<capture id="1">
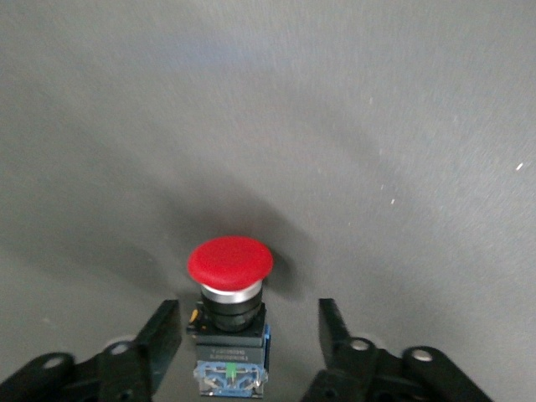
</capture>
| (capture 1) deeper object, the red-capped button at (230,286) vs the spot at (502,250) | The spot at (502,250) |
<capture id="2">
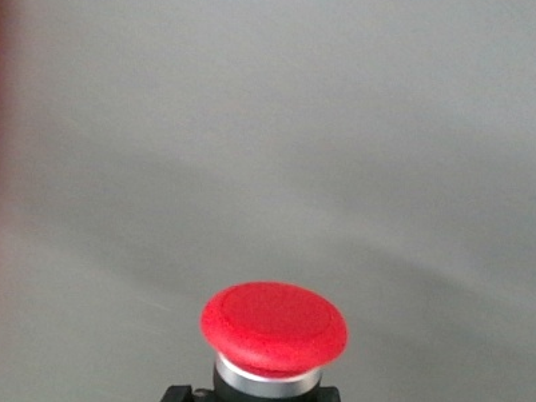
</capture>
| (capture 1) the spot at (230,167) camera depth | 158 mm |
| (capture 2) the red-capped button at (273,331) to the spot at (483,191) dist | 165 mm |
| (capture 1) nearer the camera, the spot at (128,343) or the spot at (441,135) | The spot at (128,343) |
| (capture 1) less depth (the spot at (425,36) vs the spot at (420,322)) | The spot at (425,36) |
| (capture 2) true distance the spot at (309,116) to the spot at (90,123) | 120 mm |
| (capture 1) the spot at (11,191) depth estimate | 166 mm |
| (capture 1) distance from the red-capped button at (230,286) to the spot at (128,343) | 43 mm |
